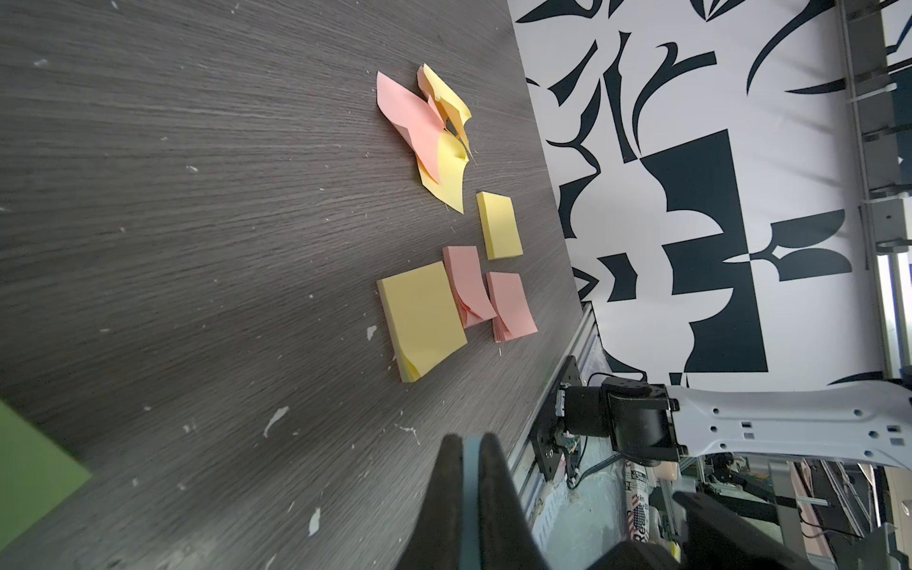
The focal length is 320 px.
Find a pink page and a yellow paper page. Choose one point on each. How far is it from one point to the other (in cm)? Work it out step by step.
Pink page: pixel (406, 109), depth ≈ 28.5 cm
Yellow paper page: pixel (419, 305), depth ≈ 26.1 cm
Gap in the image plane ≈ 16.2 cm
Depth gap = 28.5 - 26.1 = 2.4 cm
Distance = √(gap in the image plane² + depth gap²) = √(16.2² + 2.4²) = 16.4 cm
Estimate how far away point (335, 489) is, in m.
0.188
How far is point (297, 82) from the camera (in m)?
0.210
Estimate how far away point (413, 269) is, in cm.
27.4
